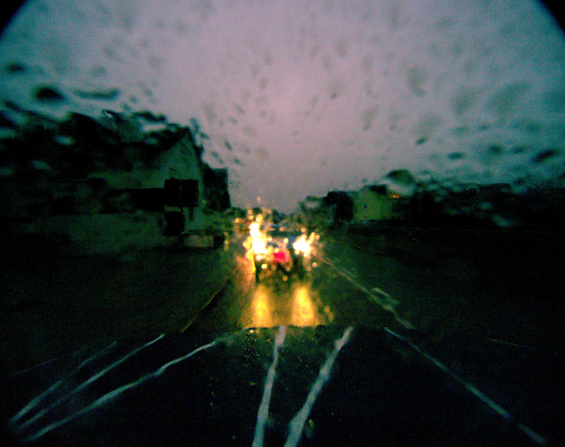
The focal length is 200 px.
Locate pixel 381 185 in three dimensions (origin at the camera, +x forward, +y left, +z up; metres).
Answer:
(43.47, -21.70, 8.10)

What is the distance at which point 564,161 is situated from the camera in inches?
447

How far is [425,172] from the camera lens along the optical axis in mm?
33736

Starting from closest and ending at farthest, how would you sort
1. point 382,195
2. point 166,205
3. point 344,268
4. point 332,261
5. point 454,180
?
point 344,268 < point 332,261 < point 166,205 < point 454,180 < point 382,195

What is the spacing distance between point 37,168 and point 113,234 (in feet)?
28.8

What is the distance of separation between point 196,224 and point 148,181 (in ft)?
24.9

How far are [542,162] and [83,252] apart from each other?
26840 mm

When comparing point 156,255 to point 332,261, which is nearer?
point 332,261

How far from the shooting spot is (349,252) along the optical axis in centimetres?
1088

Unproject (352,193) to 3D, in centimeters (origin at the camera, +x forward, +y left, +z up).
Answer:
(5859, -2057, 871)

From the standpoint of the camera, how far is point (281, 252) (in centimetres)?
622

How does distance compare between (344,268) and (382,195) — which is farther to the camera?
(382,195)

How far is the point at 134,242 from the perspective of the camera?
11.1 meters

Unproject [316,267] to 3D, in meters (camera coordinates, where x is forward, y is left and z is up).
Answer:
(7.49, -1.28, -1.63)

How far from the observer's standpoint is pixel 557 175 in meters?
11.3

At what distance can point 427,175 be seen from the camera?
110 ft

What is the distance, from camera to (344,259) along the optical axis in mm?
8990

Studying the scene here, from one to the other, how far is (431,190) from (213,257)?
3745 centimetres

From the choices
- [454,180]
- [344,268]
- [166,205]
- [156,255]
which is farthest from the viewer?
[454,180]

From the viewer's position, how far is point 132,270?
7.15 metres

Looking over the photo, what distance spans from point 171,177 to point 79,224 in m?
6.75

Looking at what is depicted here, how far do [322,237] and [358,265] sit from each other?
12293 millimetres
